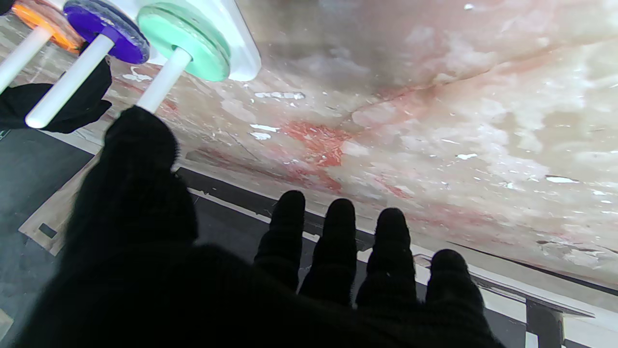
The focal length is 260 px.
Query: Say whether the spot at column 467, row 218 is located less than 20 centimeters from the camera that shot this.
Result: No
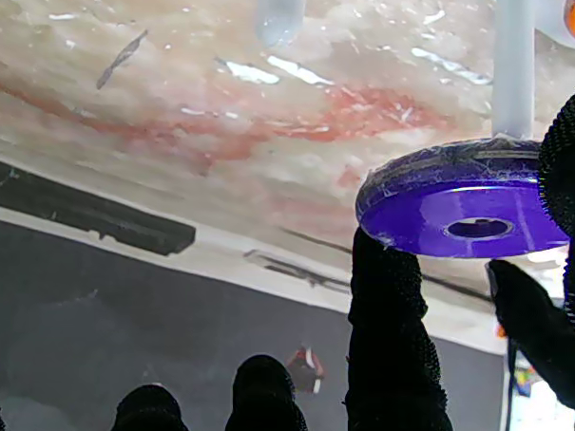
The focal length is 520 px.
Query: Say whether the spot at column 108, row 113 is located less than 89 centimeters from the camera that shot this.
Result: Yes
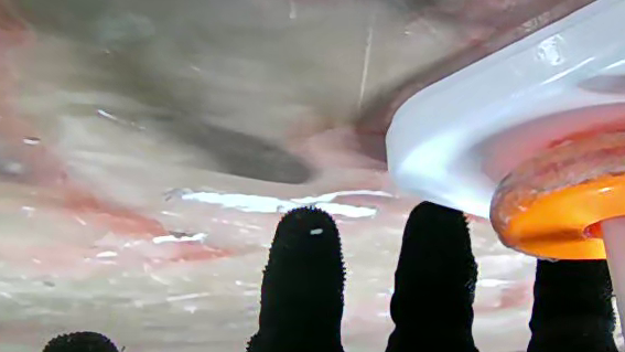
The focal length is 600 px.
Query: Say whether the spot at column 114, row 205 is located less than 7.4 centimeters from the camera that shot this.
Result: No
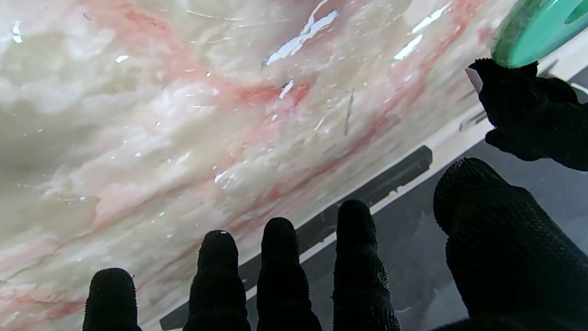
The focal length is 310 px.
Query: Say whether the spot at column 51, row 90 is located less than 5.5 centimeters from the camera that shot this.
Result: No
